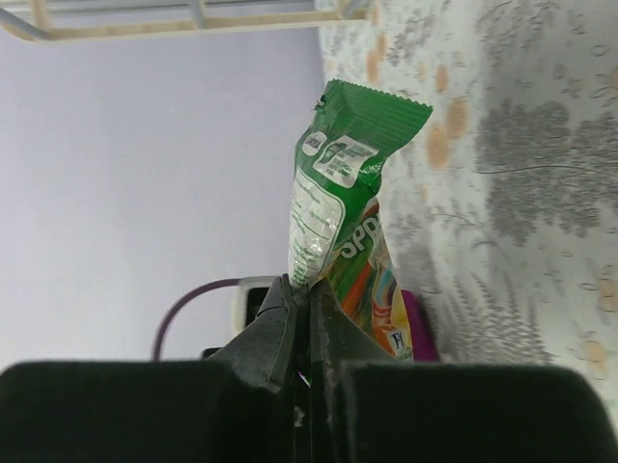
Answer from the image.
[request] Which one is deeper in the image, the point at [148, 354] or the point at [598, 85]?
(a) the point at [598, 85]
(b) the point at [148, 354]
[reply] (b) the point at [148, 354]
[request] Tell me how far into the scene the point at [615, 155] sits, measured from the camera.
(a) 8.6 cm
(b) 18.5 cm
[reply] (b) 18.5 cm
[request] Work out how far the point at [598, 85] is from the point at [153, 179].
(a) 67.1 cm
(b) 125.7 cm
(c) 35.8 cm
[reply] (a) 67.1 cm
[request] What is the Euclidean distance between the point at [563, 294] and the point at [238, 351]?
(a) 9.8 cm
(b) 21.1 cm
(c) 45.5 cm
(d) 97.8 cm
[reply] (b) 21.1 cm
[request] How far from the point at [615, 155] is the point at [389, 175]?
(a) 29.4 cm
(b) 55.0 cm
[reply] (a) 29.4 cm
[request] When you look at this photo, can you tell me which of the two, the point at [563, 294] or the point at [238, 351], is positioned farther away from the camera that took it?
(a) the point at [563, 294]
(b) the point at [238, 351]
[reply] (a) the point at [563, 294]
